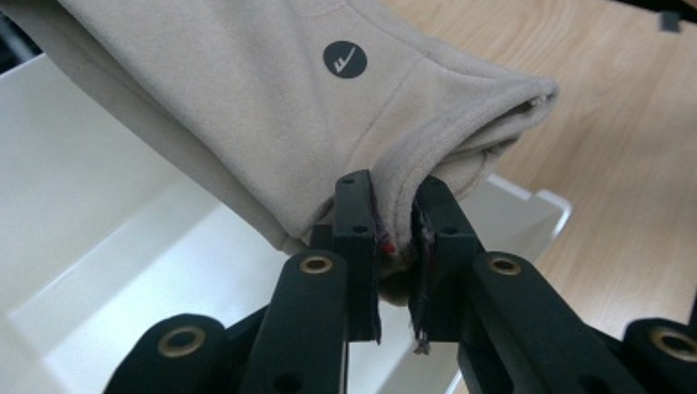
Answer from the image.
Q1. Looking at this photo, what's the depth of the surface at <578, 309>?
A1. I'd say 275 mm.

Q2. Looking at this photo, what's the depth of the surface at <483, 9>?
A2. I'd say 500 mm.

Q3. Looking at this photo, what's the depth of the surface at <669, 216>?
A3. I'd say 316 mm.

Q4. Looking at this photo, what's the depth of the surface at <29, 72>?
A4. I'd say 222 mm.

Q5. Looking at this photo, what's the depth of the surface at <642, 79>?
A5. I'd say 413 mm.

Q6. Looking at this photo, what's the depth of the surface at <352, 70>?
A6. I'd say 166 mm.

